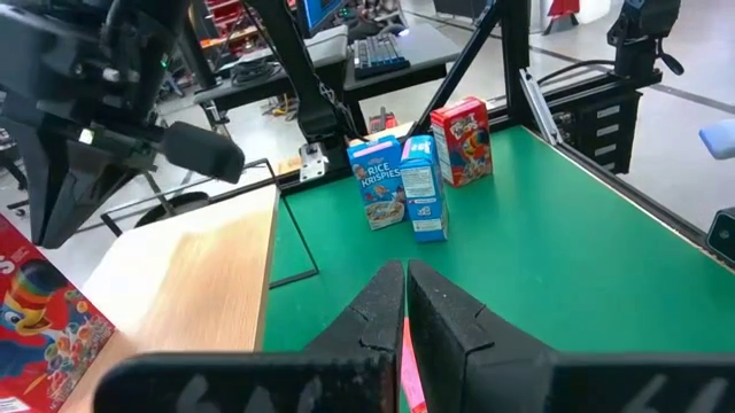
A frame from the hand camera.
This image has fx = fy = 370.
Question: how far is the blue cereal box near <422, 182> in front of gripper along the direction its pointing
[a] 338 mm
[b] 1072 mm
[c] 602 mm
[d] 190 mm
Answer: [a]

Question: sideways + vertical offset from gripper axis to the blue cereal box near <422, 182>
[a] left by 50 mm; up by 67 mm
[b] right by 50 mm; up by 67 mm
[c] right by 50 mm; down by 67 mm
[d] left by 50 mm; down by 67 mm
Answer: [c]

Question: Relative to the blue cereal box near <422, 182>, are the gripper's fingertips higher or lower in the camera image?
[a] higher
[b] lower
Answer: [b]

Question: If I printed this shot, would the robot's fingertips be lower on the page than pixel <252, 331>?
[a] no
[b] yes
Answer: [a]

